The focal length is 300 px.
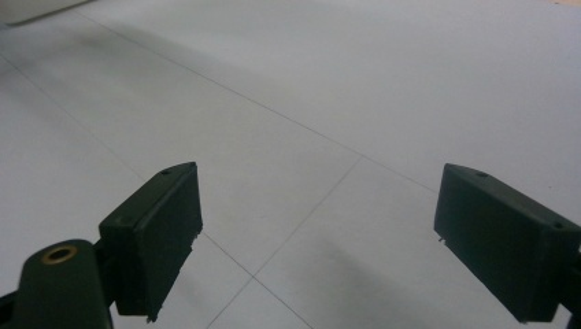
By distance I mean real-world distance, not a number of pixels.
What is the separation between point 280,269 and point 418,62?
0.667 feet

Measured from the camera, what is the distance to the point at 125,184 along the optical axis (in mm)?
174

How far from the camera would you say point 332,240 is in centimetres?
14.3

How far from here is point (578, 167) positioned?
6.42 inches

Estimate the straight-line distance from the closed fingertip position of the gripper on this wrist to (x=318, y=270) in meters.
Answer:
0.047

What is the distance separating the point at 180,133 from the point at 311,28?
17.6 centimetres

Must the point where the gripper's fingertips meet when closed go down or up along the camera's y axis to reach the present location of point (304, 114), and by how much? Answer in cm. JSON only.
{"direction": "up", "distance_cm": 4.1}

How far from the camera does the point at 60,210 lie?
16.4 centimetres

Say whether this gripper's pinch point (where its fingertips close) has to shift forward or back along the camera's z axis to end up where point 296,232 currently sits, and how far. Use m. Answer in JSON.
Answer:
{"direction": "forward", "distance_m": 0.035}

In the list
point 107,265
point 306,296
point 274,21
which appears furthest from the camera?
point 274,21

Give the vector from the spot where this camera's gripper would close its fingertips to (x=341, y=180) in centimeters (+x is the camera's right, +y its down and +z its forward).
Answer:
(2.0, 0.2, 5.5)

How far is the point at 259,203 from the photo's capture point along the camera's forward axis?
0.160 m

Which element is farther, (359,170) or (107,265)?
(359,170)

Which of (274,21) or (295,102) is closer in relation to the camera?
(295,102)

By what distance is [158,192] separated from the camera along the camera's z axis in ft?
0.263

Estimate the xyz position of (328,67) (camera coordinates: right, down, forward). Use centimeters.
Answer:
(3.1, -7.9, 24.5)

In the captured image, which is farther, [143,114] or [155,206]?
[143,114]

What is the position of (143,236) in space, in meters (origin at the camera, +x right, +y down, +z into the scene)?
(-0.033, 0.016, 0.067)

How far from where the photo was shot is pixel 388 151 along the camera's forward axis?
0.180 meters

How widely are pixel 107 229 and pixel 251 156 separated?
120 millimetres

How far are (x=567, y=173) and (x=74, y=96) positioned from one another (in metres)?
0.338

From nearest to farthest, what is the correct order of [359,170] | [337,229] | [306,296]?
[306,296] < [337,229] < [359,170]

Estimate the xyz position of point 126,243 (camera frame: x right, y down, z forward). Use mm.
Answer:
(-37, 18, 66)

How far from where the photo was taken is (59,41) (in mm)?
302

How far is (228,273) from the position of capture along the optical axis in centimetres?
13.6

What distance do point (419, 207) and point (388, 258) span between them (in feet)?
0.113

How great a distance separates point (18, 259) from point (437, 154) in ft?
0.735
